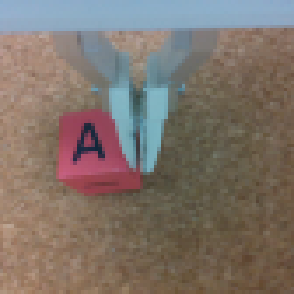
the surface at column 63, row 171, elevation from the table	2 cm
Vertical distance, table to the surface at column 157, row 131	0 cm
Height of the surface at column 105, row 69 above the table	4 cm
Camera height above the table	20 cm
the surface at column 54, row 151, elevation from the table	0 cm
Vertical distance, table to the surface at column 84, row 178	3 cm
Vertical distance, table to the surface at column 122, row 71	3 cm
